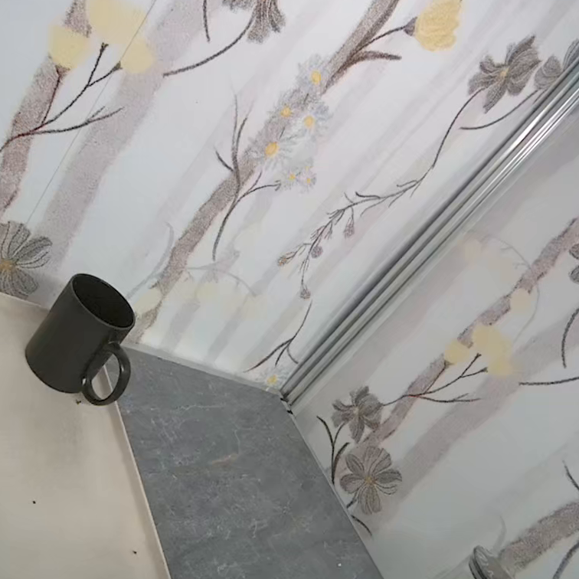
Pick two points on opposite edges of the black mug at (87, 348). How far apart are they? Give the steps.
Actual span ≈ 11.9 cm
Endpoints: (60, 390), (122, 295)
Apparent span = sqrt((122 - 60)^2 + (390 - 295)^2) = 113 px
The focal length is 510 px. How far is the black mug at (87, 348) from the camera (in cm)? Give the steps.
Depth = focal length * actual span / apparent span = 510 * 11.9 / 113 = 53.7 cm
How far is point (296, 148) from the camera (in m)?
0.708
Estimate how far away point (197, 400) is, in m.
0.743
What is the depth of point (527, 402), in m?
0.750
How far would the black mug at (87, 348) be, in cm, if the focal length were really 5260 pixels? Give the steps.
Depth = focal length * actual span / apparent span = 5260 * 11.9 / 113 = 553.9 cm
